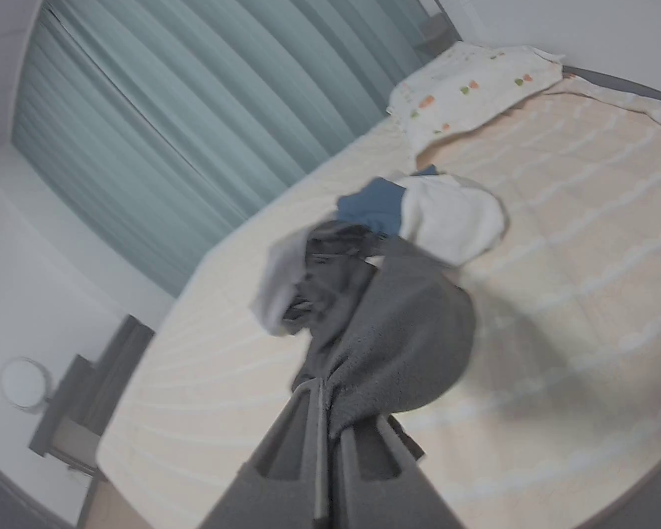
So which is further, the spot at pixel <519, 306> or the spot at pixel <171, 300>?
the spot at pixel <171, 300>

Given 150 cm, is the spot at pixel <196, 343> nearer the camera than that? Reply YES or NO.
YES

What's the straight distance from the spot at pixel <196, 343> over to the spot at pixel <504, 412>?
~85.8 cm

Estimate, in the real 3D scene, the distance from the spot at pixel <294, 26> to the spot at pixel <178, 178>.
~130.8 cm

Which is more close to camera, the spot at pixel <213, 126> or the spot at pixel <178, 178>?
the spot at pixel <213, 126>

